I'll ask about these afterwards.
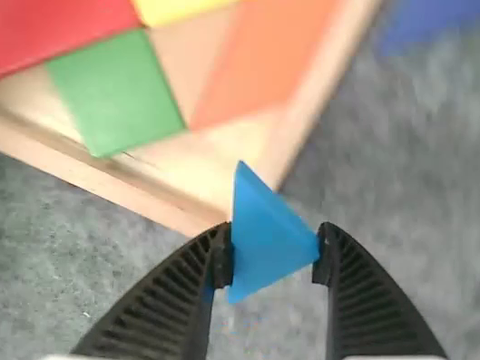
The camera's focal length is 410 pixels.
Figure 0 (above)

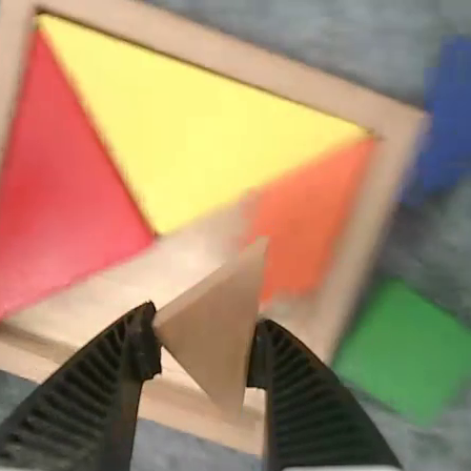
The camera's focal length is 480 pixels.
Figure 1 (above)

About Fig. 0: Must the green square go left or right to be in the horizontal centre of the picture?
right
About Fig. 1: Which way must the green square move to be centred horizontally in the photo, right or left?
left
